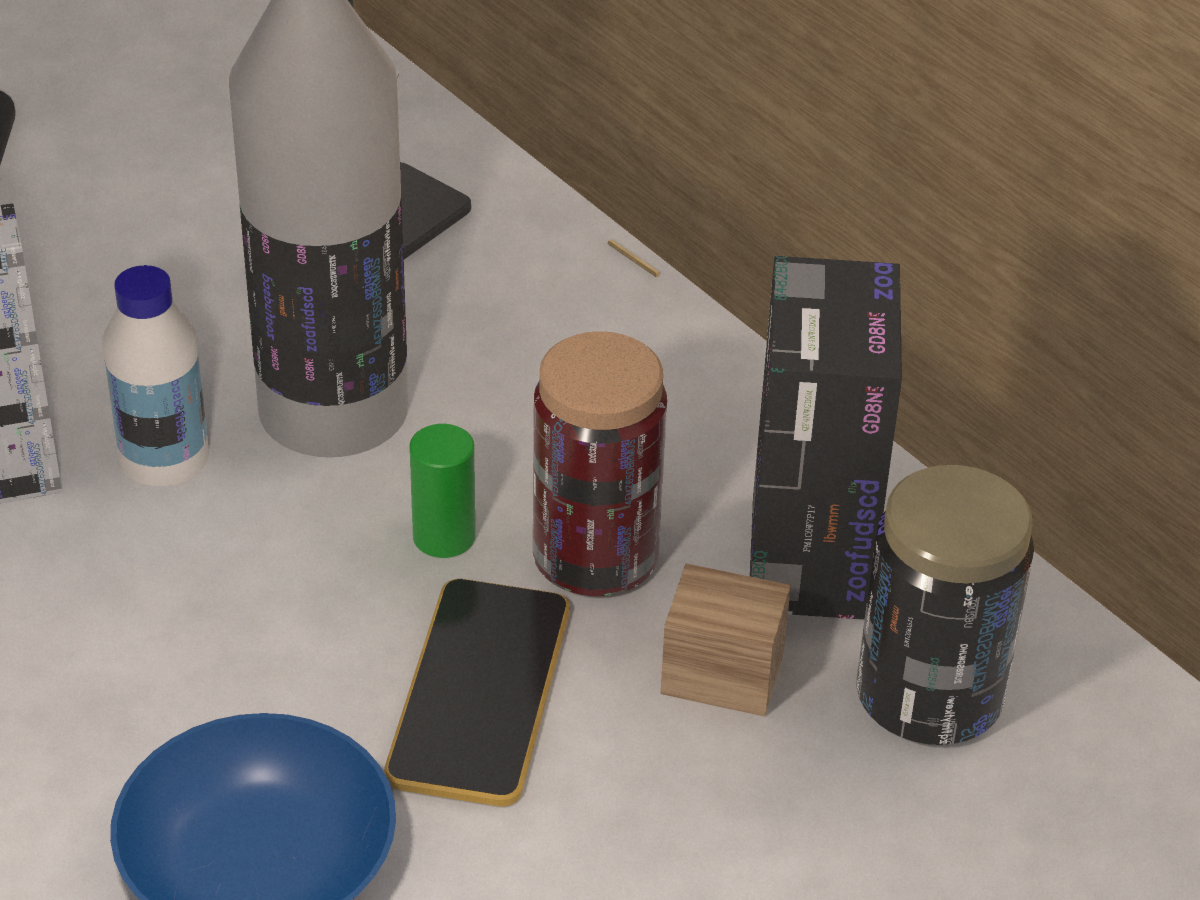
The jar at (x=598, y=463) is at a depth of 1.34 metres.
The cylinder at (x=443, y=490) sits 1.39 metres from the camera.
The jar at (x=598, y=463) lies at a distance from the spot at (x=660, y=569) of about 0.11 metres.
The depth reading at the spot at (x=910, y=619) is 1.28 metres.
